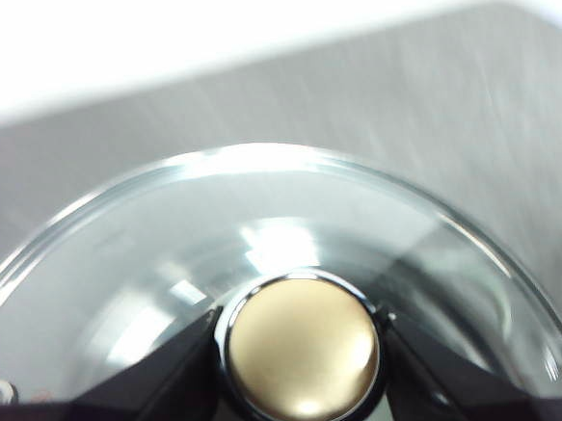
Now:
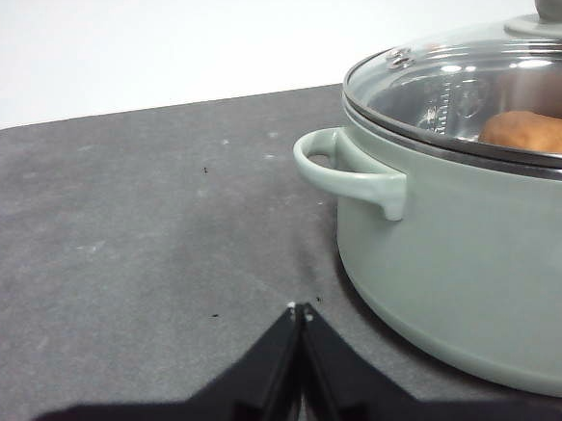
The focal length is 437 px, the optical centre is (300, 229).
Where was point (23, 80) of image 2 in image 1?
out of view
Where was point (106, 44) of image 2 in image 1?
out of view
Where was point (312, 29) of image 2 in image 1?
[71, 50]
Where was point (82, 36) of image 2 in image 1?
out of view
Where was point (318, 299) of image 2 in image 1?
out of view
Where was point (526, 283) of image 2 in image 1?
out of view
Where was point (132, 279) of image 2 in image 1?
out of view
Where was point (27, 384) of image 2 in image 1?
out of view
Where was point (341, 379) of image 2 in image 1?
on the gripper
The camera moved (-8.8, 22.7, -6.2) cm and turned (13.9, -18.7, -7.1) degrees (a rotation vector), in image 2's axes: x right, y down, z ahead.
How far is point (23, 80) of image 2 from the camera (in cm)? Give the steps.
Same point in image 1: out of view, so can't triangulate
Depth by eye ≈ 66.0 cm
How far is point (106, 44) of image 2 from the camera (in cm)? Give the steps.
Same point in image 1: out of view, so can't triangulate
Depth by eye ≈ 66.1 cm
